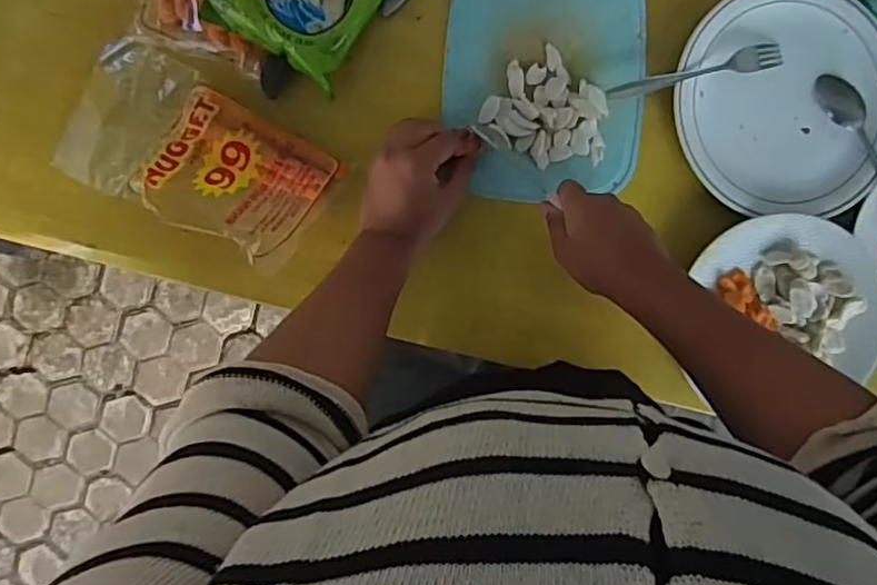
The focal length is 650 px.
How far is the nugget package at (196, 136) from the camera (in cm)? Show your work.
Edge pixels: (83, 92), (320, 211)
Physical size ≈ 22.2 cm
Size in pixels = √((320 − 83)² + (211 − 92)²) = 265 px
Distance from the camera = focal length × physical size ÷ size in pixels = 650 × 22.2 ÷ 265 = 54.5 cm
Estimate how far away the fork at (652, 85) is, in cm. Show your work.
Edge pixels: (605, 96), (780, 52)
Physical size ≈ 16.5 cm
Size in pixels = √((780 − 605)² + (96 − 52)²) = 180 px
Distance from the camera = focal length × physical size ÷ size in pixels = 650 × 16.5 ÷ 180 = 59.6 cm
